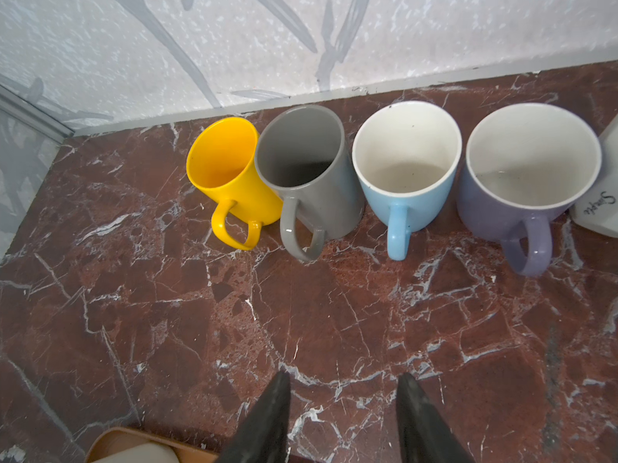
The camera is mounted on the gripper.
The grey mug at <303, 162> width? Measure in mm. 66 millimeters.
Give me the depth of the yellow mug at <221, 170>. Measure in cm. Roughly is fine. 30 centimeters.
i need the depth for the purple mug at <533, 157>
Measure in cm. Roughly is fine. 24 centimeters.
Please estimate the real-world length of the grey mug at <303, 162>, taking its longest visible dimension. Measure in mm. 128 millimeters.
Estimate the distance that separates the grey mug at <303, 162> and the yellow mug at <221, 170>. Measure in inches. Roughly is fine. 4 inches.
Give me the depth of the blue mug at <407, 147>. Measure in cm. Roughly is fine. 25 centimeters.
